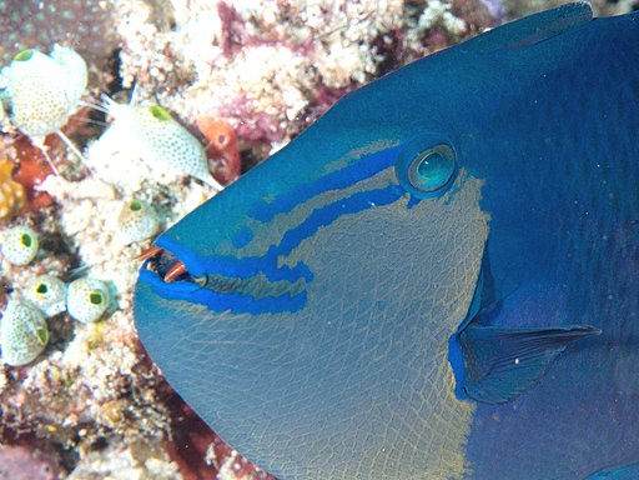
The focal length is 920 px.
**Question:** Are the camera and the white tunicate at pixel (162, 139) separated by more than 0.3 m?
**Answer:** No.

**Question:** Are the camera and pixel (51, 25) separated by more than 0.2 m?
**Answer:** Yes.

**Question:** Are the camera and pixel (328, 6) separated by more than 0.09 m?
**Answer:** Yes.

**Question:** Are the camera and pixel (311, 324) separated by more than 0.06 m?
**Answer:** Yes.

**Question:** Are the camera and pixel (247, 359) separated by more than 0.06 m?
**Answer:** Yes.

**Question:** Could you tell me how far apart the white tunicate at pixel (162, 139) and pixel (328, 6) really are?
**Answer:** 5.0 cm.

